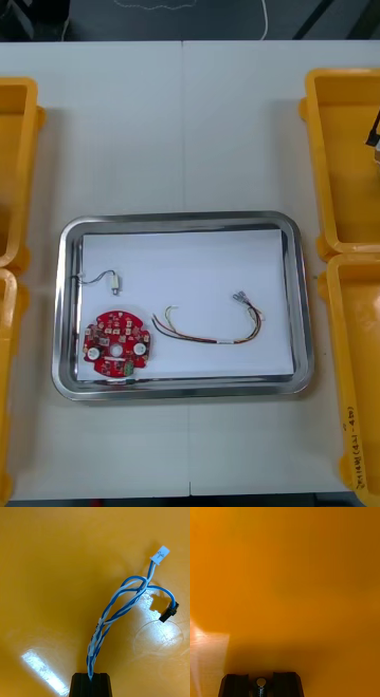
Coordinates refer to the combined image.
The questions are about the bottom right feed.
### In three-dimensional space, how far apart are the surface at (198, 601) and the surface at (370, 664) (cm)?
7.1

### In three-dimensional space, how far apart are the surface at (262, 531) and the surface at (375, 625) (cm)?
5.4

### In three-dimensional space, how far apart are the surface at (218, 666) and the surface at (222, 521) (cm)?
5.8

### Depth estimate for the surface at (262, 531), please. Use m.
0.069

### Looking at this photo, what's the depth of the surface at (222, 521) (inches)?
2.6

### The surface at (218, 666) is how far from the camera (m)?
0.097

